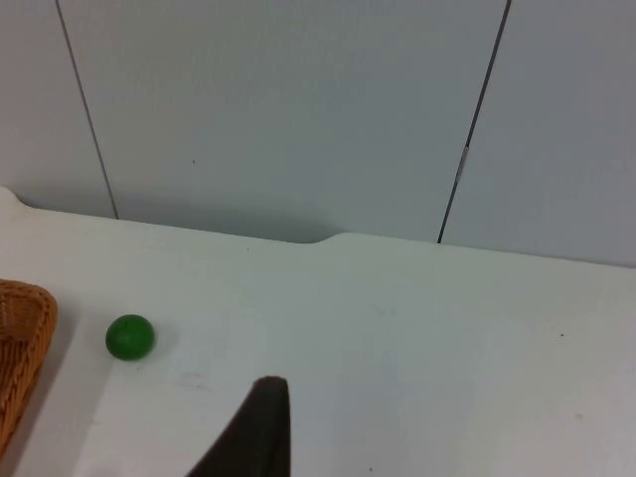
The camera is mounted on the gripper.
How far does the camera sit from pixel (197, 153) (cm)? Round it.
67 centimeters

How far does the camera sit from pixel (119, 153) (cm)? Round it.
69 centimeters

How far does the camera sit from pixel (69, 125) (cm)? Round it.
67 centimeters

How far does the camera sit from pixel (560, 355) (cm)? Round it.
63 centimeters

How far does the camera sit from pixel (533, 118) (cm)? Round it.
58 centimeters

